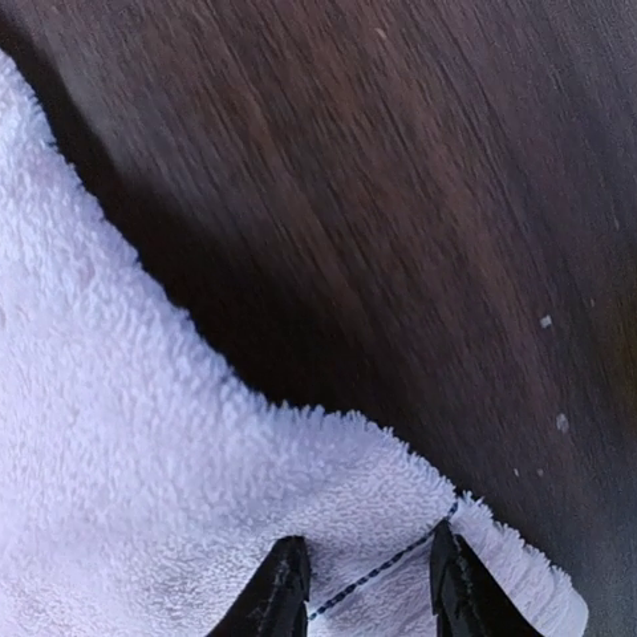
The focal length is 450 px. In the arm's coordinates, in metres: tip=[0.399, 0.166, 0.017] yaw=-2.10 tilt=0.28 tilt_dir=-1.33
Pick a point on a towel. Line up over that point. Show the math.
Towel: pixel (116, 483)
Where the gripper would land: (370, 556)
Error right in the image: about -0.052 m
Error up in the image: about 0.025 m
Image right, in the arm's axes = (cos(yaw), sin(yaw)) = (cos(-2.10), sin(-2.10)) = (-0.505, -0.863)
Image up, in the arm's axes = (-sin(yaw), cos(yaw)) = (0.863, -0.505)
Move = error right * image right + error up * image up = -0.052 * (-0.505, -0.863) + 0.025 * (0.863, -0.505) = (0.048, 0.032) m
Goal = tip + move = (0.399, 0.166) + (0.048, 0.032) = (0.447, 0.198) m
Length of the move = sqrt(0.048^2 + 0.032^2) = 0.058 m
Lined up before the move (within 0.02 m)? 0.058 >= 0.02, so no
